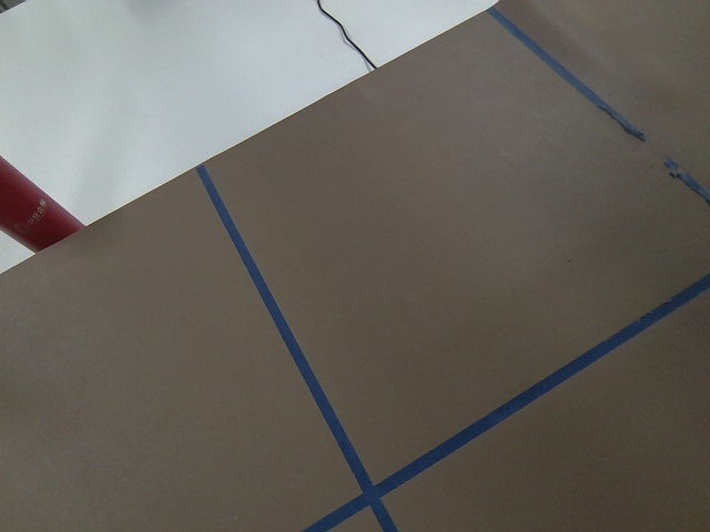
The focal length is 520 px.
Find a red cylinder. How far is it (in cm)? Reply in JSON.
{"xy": [29, 210], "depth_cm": 57.9}
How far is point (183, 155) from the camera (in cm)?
74.6
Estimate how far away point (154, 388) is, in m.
0.48
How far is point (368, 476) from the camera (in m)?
0.42
